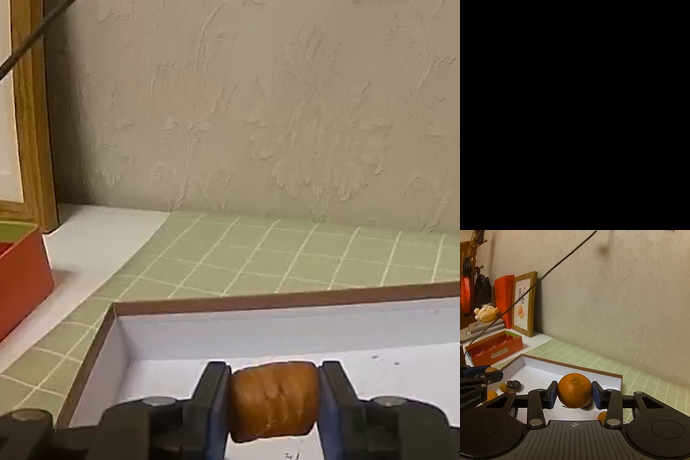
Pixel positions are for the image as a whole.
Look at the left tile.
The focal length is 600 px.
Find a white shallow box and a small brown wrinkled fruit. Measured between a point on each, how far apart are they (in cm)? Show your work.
White shallow box: at (371, 324), depth ≈ 37.5 cm
Small brown wrinkled fruit: at (275, 400), depth ≈ 13.8 cm
Difference in the image plane ≈ 6.3 cm
Depth difference = 37.5 − 13.8 = 23.7 cm
Total distance = √(difference in the image plane² + depth difference²) = √(6.3² + 23.7²) = 24.5 cm
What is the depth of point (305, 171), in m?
0.57
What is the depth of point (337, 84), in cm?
52.4
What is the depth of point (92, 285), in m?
0.49
